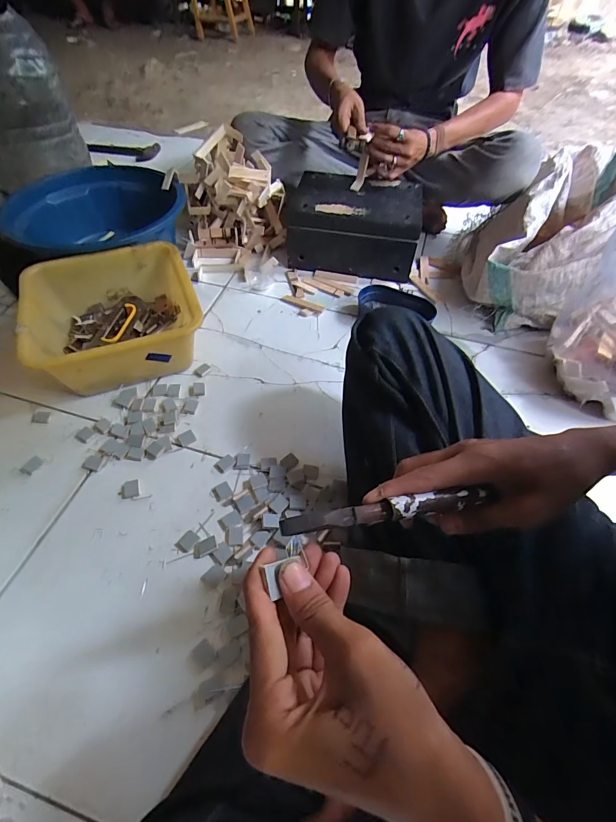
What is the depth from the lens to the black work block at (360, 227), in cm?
90.9
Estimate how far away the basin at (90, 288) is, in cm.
68.8
